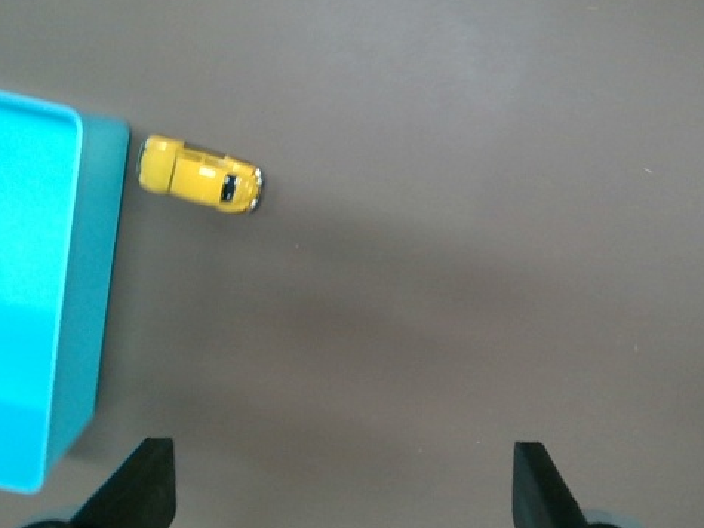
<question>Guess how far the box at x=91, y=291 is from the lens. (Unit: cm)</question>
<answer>50.5 cm.</answer>
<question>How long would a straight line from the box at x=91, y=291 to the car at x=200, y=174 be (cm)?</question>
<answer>14.2 cm.</answer>
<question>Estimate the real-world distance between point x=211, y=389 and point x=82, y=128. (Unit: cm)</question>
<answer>27.7 cm.</answer>
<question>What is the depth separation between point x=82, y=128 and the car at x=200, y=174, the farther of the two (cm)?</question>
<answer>6.3 cm.</answer>
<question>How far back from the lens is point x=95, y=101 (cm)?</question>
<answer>51.0 cm.</answer>
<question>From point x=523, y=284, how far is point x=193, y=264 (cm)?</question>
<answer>30.7 cm.</answer>
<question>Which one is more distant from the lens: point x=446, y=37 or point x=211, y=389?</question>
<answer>Point x=211, y=389.</answer>
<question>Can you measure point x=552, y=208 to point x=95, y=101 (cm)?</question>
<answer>41.6 cm.</answer>
